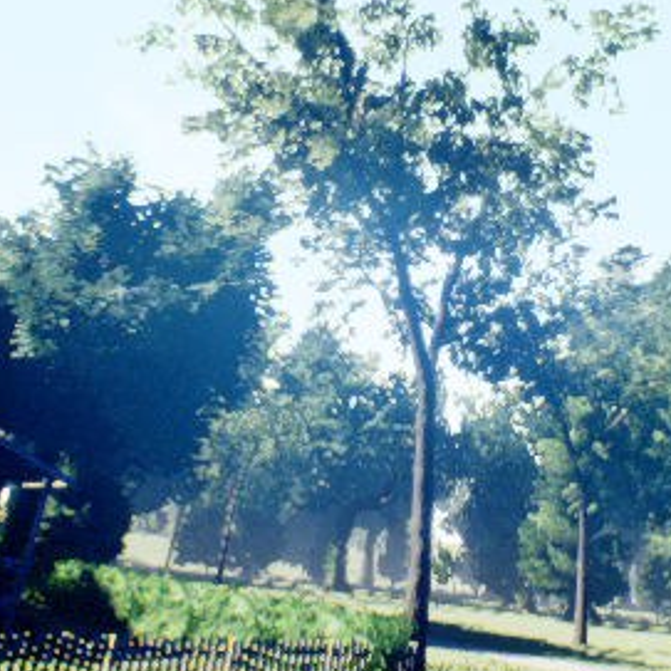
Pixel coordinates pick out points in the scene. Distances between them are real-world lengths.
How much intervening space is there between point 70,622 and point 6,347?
16829mm

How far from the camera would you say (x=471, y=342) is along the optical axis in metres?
27.0

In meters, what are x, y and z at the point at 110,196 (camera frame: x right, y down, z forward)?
(-12.14, -7.95, 45.63)

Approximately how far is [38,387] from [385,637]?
30.1 meters

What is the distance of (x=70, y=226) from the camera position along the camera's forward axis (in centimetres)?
4594

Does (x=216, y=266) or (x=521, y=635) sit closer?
(x=216, y=266)

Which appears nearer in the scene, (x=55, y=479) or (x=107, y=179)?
(x=55, y=479)

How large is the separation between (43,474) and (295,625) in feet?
32.6

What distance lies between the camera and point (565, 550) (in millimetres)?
74283

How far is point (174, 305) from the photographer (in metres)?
41.1

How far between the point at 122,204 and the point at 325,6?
2563 cm

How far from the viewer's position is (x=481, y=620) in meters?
60.7

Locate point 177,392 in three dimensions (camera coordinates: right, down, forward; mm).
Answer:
(-7519, 2563, 41500)

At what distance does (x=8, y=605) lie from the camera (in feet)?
85.6

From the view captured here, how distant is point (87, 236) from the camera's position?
44.3 m

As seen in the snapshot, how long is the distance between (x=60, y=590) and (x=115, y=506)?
17.8 meters

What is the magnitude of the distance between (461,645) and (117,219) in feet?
91.6

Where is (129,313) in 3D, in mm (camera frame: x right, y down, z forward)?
(-9527, -1323, 39999)

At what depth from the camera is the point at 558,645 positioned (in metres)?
43.1

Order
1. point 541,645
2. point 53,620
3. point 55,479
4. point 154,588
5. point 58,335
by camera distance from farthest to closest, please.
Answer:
point 541,645, point 58,335, point 53,620, point 154,588, point 55,479

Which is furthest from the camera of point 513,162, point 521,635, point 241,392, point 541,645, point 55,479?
point 241,392

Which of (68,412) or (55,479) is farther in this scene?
(68,412)

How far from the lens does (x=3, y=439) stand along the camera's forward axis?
25910mm
